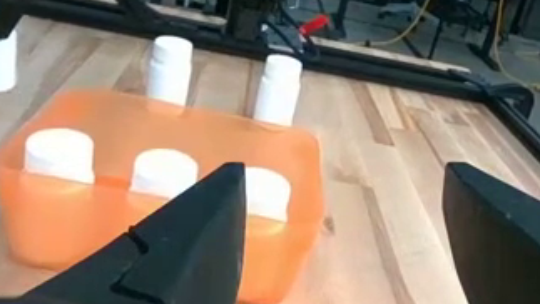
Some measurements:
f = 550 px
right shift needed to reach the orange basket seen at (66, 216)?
No.
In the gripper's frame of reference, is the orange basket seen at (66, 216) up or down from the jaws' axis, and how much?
The gripper should go 4.2 inches down.
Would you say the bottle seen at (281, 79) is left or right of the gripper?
From what I can see, left.
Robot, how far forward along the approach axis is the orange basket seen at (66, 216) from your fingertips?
Approximately 6.2 inches.
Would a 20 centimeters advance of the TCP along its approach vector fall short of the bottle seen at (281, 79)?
Yes.
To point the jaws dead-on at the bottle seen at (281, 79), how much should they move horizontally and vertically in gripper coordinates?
It's 1.4 inches left and 4.5 inches down.
